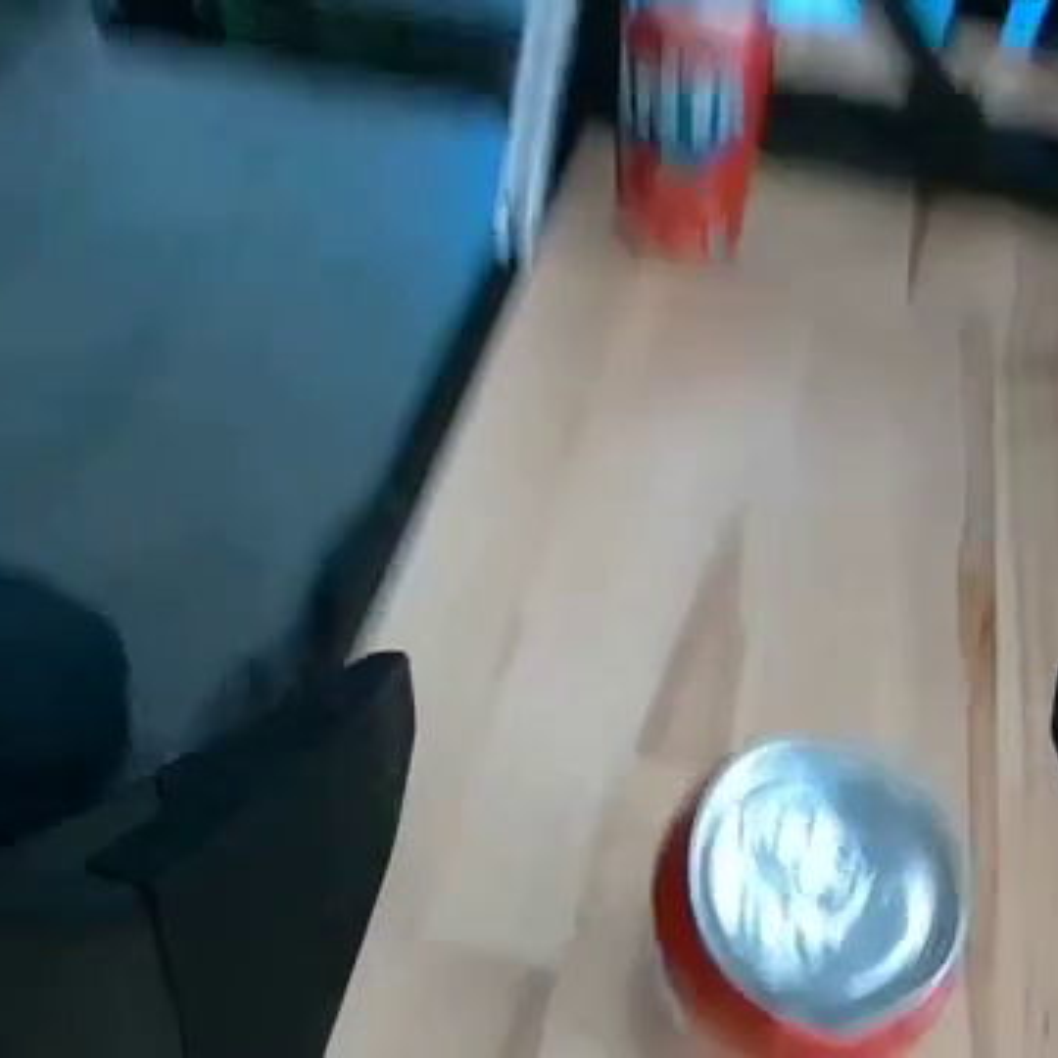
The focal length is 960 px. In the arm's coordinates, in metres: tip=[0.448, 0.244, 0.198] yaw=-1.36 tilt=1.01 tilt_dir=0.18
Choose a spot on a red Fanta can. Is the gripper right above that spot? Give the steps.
Red Fanta can: at (697, 42)
Spot straight below the gripper: (696, 911)
Offset right in the image ≈ 0.005 m
Offset up in the image ≈ 0.337 m
Image right, in the arm's axes = (cos(yaw), sin(yaw)) = (cos(-1.36), sin(-1.36)) = (0.209, -0.978)
Image up, in the arm's axes = (-sin(yaw), cos(yaw)) = (0.978, 0.209)
Move = offset right × image right + offset up × image up = 0.005 × (0.209, -0.978) + 0.337 × (0.978, 0.209) = (0.331, 0.066) m
Target = tip + move = (0.448, 0.244) + (0.331, 0.066) = (0.779, 0.310) m
Distance to move = √(0.331² + 0.066²) = 0.338 m
Lined up (within 0.02 m)? 0.338 ≥ 0.02, so no
